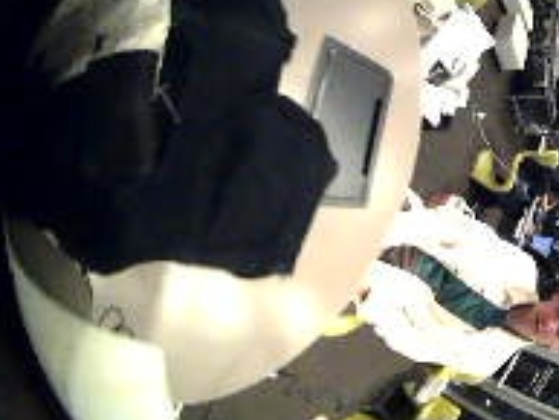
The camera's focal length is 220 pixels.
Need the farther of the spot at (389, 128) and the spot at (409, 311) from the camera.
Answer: the spot at (409, 311)
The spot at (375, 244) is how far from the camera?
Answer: 367 millimetres
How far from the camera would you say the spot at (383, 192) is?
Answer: 342 millimetres
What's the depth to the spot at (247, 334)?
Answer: 333 millimetres
